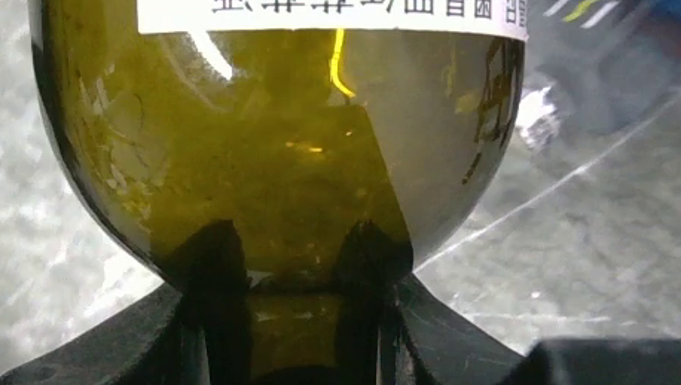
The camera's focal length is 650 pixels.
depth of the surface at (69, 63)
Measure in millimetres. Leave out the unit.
91
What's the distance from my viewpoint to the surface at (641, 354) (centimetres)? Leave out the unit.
3.5
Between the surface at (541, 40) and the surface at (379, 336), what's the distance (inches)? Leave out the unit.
9.9
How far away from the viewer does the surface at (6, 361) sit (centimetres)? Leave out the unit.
37.4
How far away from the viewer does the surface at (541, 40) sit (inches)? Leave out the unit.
12.7
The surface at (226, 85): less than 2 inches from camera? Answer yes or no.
No
